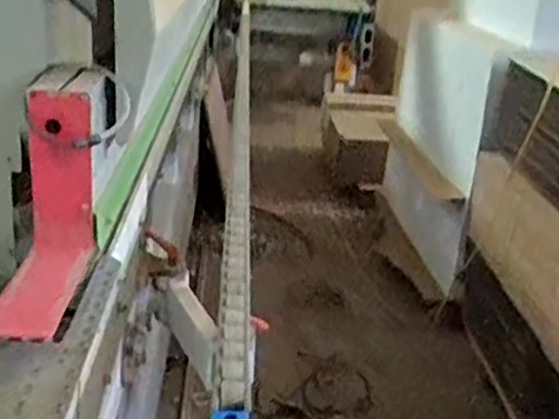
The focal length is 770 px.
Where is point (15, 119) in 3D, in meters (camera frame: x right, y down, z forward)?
(-0.431, -0.147, 1.269)

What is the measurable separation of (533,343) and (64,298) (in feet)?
5.024

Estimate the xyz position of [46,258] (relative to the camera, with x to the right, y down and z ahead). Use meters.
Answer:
(-0.330, 0.069, 1.100)

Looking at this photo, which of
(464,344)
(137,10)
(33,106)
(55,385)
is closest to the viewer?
(55,385)

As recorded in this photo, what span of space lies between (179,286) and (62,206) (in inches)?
24.78

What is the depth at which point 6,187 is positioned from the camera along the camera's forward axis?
4.267 ft

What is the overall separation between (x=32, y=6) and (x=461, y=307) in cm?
187.1

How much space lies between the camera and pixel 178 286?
1.717 metres

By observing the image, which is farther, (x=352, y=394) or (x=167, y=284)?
(x=352, y=394)

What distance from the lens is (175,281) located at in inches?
67.65

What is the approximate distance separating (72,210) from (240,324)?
30.7 centimetres

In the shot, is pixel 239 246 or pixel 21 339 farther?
pixel 239 246

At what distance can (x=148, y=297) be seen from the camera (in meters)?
1.661

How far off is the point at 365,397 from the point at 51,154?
203.1 centimetres

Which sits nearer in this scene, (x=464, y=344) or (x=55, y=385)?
(x=55, y=385)

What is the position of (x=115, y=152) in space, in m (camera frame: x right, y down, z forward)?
(-0.274, -0.096, 1.296)

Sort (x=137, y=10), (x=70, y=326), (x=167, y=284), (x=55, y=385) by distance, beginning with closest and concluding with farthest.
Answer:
(x=55, y=385) → (x=70, y=326) → (x=137, y=10) → (x=167, y=284)

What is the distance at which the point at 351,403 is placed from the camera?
2.886 metres

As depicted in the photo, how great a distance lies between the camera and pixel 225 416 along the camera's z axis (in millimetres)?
815

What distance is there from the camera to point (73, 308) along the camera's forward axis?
1.017 meters

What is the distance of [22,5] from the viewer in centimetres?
121.9

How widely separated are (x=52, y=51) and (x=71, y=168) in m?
0.239

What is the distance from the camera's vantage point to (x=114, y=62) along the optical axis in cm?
123.0
